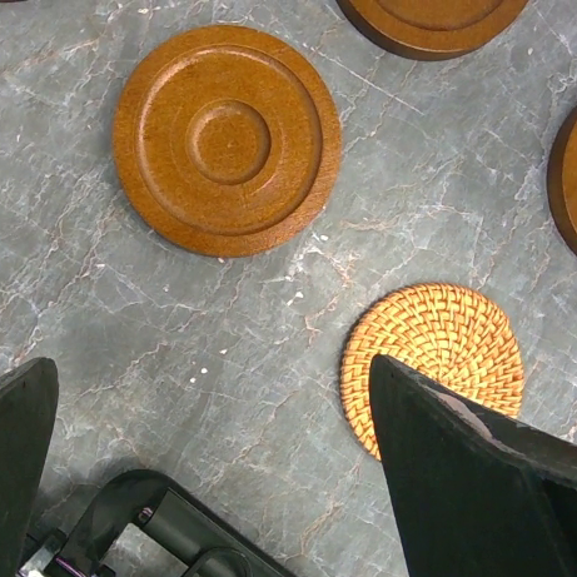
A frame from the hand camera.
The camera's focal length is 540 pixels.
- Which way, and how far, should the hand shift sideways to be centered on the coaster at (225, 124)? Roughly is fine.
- For the coaster at (225, 124): 7 mm right.
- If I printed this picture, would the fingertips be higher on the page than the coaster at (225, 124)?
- No.
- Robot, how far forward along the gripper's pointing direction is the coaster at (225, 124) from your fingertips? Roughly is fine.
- 152 mm along the approach axis.
